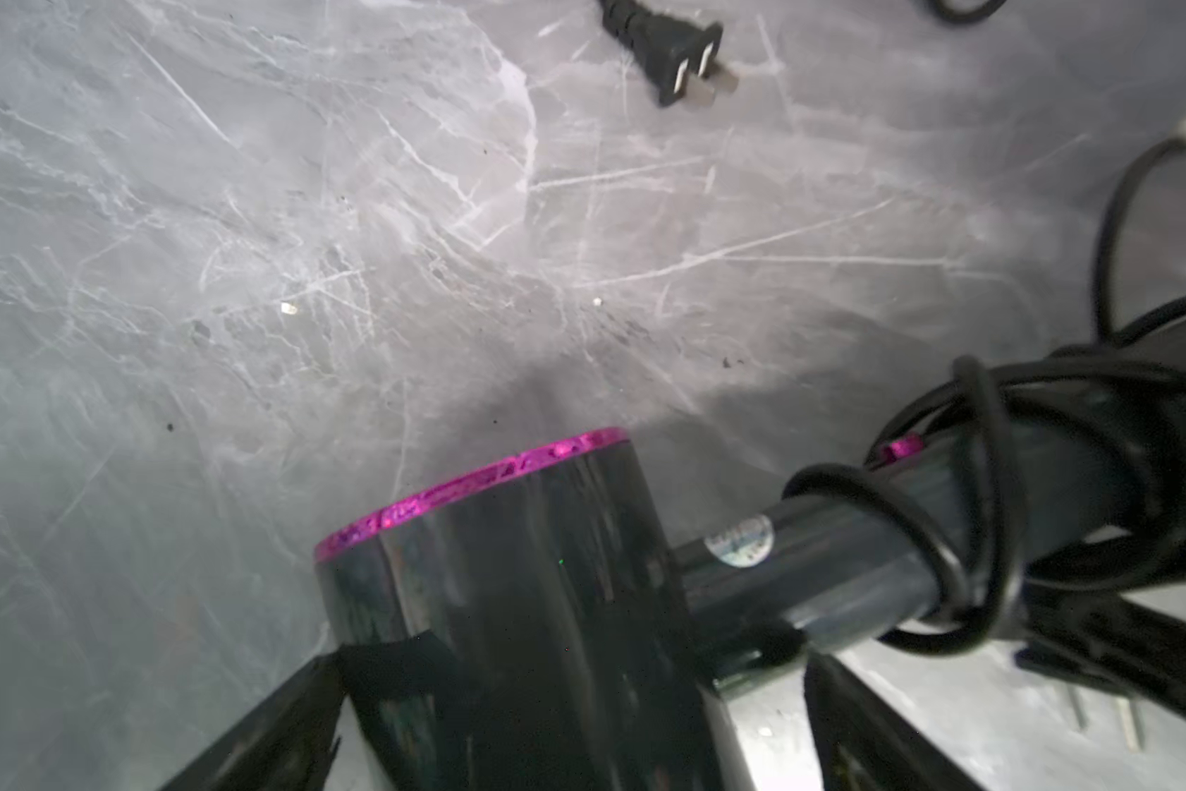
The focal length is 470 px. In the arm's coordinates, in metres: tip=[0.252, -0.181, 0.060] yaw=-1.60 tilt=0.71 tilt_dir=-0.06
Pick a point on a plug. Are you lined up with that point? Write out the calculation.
Plug: at (667, 58)
Spot straight below the gripper: (579, 630)
Gap right in the picture ≈ 0.034 m
Gap up in the picture ≈ 0.187 m
Picture right, in the arm's axes = (cos(yaw), sin(yaw)) = (cos(-1.60), sin(-1.60)) = (-0.029, -1.000)
Picture up, in the arm's axes = (-sin(yaw), cos(yaw)) = (1.000, -0.029)
Move = gap right × picture right + gap up × picture up = 0.034 × (-0.029, -1.000) + 0.187 × (1.000, -0.029) = (0.186, -0.039) m
New position = tip + move = (0.252, -0.181) + (0.186, -0.039) = (0.438, -0.220) m
Distance to move = √(0.186² + (-0.039)²) = 0.190 m
Lined up (within 0.02 m)? 0.190 ≥ 0.02, so no
